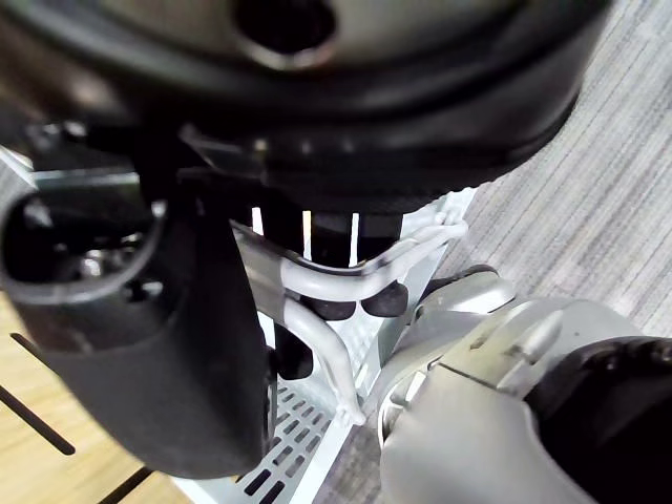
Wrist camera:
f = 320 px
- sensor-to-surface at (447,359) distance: 17.4 centimeters
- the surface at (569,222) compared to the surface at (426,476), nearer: the surface at (426,476)
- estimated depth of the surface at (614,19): 52.4 centimeters
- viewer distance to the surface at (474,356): 15.8 centimeters
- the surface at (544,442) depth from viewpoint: 11.0 centimeters
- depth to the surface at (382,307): 12.0 centimeters
